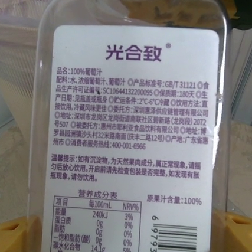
The flat bottle at pixel (134,117): lateral and vertical shift needed to align the TCP?
(A) right 0.2 inches / up 1.7 inches (B) right 0.2 inches / down 1.7 inches

(A) right 0.2 inches / up 1.7 inches

Robot, how far forward along the tool axis is the flat bottle at pixel (134,117) from your fingertips?

0.3 inches

